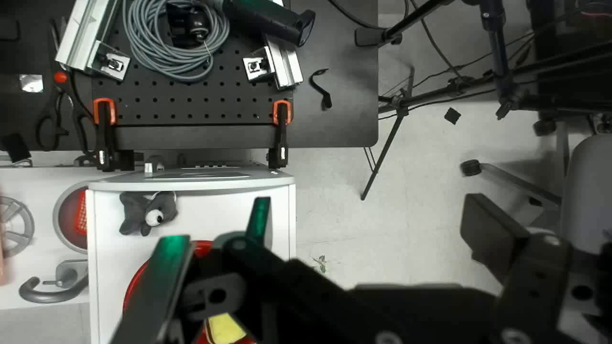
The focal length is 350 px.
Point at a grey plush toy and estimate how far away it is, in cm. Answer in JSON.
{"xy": [149, 213], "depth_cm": 40.0}
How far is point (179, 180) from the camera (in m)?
0.406
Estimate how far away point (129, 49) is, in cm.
52.0
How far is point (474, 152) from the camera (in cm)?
140.0
